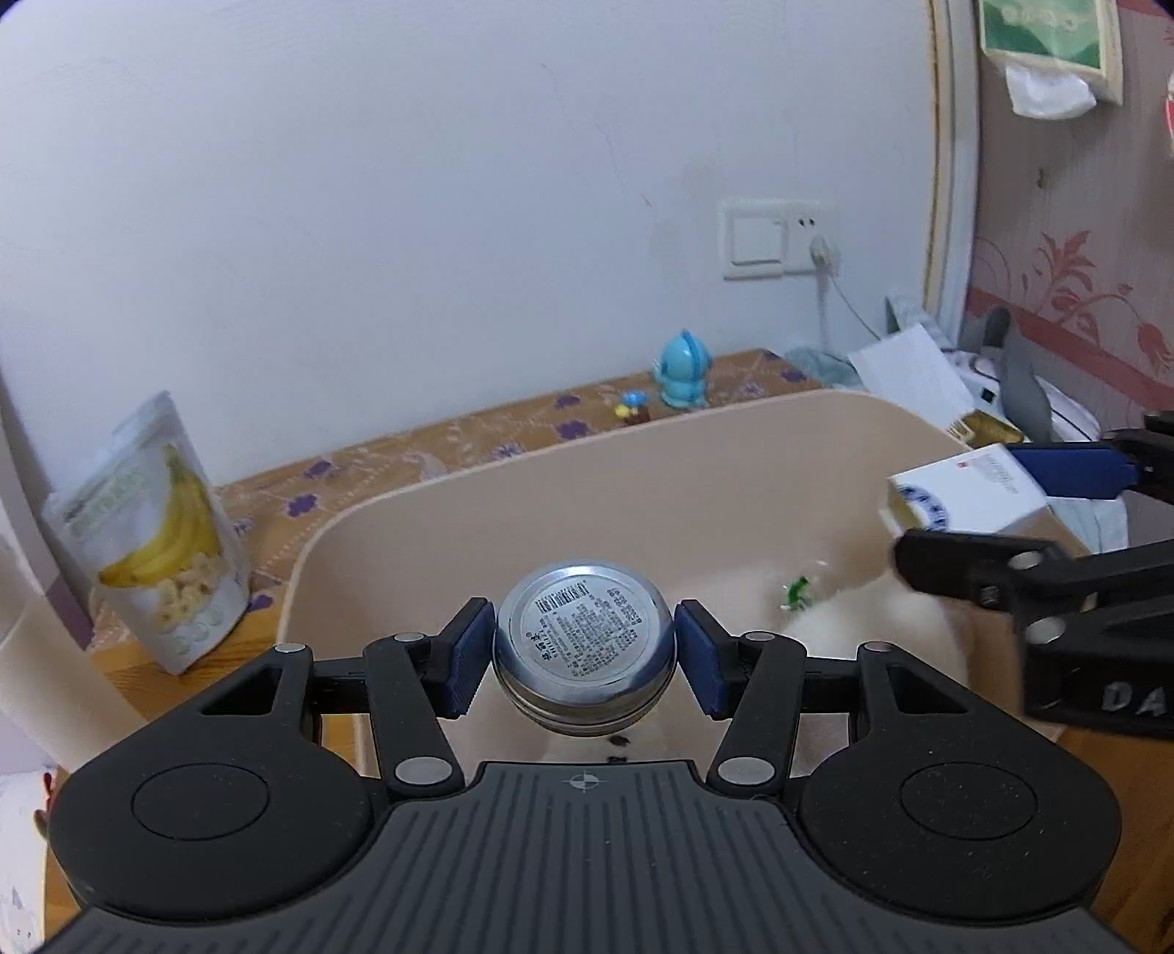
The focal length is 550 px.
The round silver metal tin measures 4.4 centimeters across.
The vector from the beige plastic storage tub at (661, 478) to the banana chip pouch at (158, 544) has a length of 30.5 centimeters.
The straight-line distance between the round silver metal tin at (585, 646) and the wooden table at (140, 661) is 37.3 centimeters.
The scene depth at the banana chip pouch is 26.4 centimeters.
